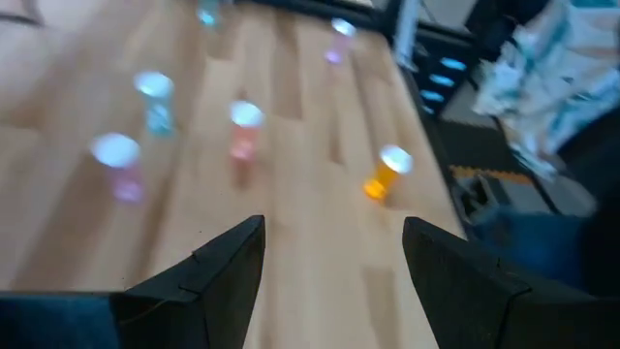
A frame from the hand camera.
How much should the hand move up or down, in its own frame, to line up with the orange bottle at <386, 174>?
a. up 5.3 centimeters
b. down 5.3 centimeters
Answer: b
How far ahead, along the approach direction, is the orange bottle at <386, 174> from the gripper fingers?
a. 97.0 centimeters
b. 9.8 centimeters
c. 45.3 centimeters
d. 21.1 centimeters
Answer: d
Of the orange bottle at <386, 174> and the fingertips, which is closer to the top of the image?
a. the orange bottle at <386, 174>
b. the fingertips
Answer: a
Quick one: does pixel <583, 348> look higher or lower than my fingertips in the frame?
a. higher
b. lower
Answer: b
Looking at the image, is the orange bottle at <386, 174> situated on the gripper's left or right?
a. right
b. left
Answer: a
